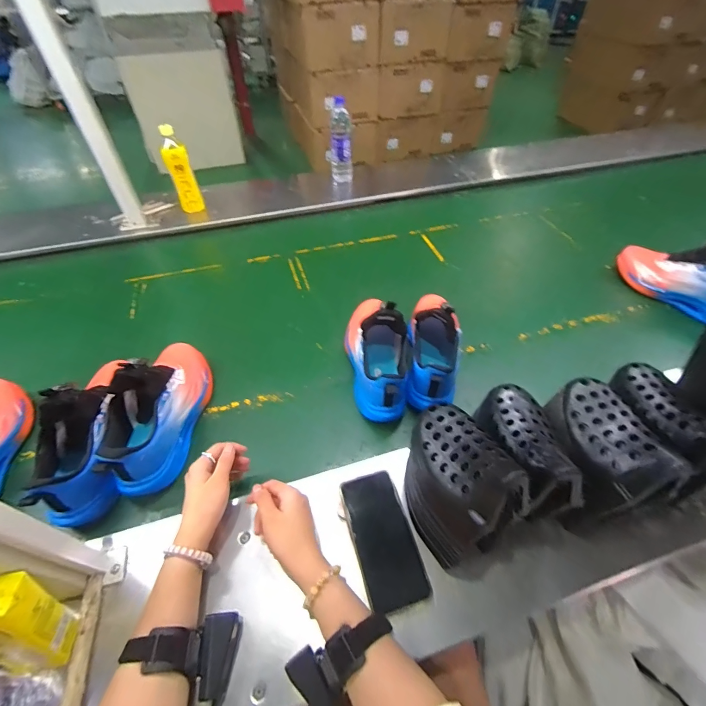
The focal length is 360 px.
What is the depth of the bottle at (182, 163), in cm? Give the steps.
Edges: (163, 123), (195, 213)
Real size across the line of sight ≈ 26.4 cm
Size in pixels = √((195 − 163)² + (213 − 123)²) = 96 px
Distance = focal length × real size ÷ size in pixels = 360 × 26.4 ÷ 96 = 99.0 cm
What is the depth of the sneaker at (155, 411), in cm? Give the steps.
Edges: (163, 349), (163, 490)
Real size across the line of sight ≈ 21.9 cm
Size in pixels = 490 − 349 = 141 px
Distance = focal length × real size ÷ size in pixels = 360 × 21.9 ÷ 141 = 55.9 cm
